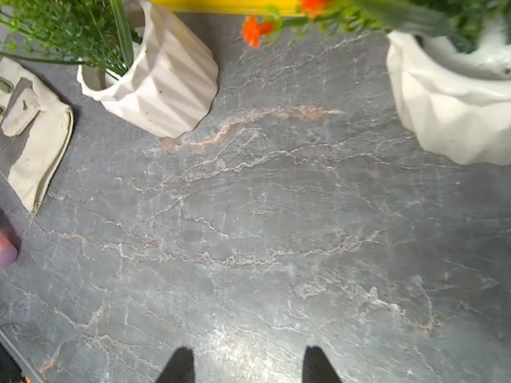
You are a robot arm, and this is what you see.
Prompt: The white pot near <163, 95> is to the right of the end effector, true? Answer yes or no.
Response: No.

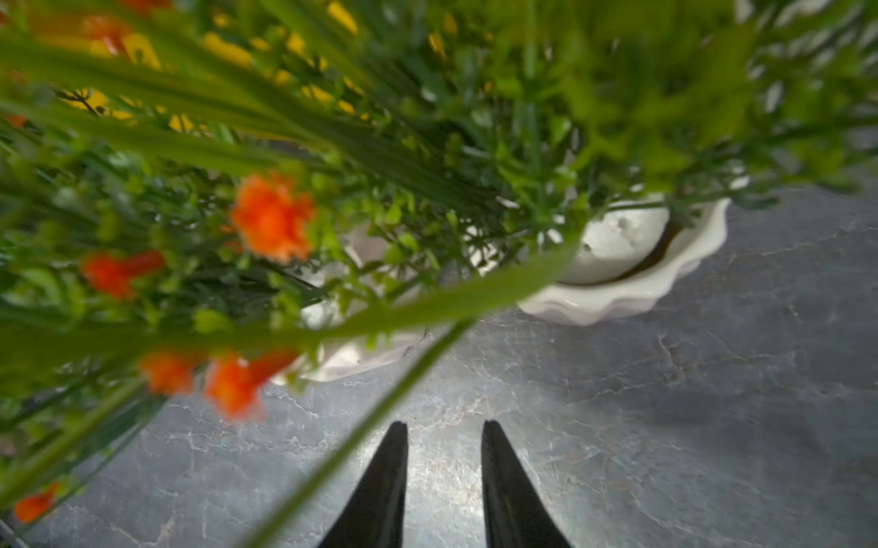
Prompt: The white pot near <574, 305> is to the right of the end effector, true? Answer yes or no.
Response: Yes.

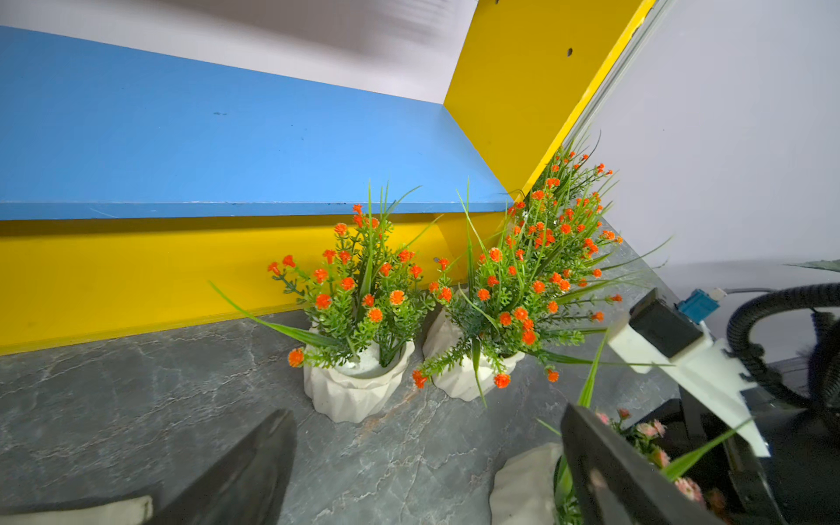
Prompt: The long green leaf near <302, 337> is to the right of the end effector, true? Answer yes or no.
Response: No.

